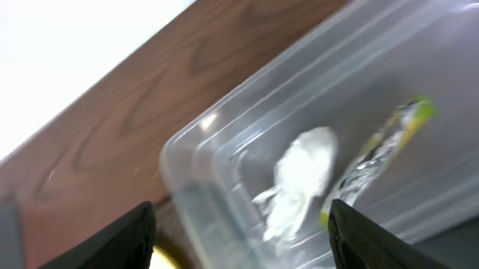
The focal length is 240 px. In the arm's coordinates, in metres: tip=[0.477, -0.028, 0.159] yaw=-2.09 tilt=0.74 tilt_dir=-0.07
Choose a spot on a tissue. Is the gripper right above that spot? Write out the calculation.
Tissue: at (300, 183)
Spot straight below the gripper: (293, 203)
Gap right in the image: about 0.007 m
Gap up in the image: about 0.018 m
Image right, in the arm's axes = (cos(yaw), sin(yaw)) = (cos(-2.09), sin(-2.09)) = (-0.496, -0.868)
Image up, in the arm's axes = (-sin(yaw), cos(yaw)) = (0.868, -0.496)
Move = gap right * image right + gap up * image up = 0.007 * (-0.496, -0.868) + 0.018 * (0.868, -0.496) = (0.012, -0.015) m
New position = tip + move = (0.477, -0.028) + (0.012, -0.015) = (0.489, -0.043) m
Length of the move = sqrt(0.012^2 + (-0.015)^2) = 0.019 m
Lined up (within 0.02 m)? 0.019 < 0.02, so yes
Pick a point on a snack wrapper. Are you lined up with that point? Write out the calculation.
Snack wrapper: at (389, 142)
Spot straight below the gripper: (293, 203)
Gap right in the image: about 0.080 m
Gap up in the image: about 0.050 m
Image right, in the arm's axes = (cos(yaw), sin(yaw)) = (cos(-2.09), sin(-2.09)) = (-0.496, -0.868)
Image up, in the arm's axes = (-sin(yaw), cos(yaw)) = (0.868, -0.496)
Move = gap right * image right + gap up * image up = 0.080 * (-0.496, -0.868) + 0.050 * (0.868, -0.496) = (0.004, -0.094) m
New position = tip + move = (0.477, -0.028) + (0.004, -0.094) = (0.481, -0.122) m
Length of the move = sqrt(0.004^2 + (-0.094)^2) = 0.094 m
Lined up (within 0.02 m)? 0.094 >= 0.02, so no
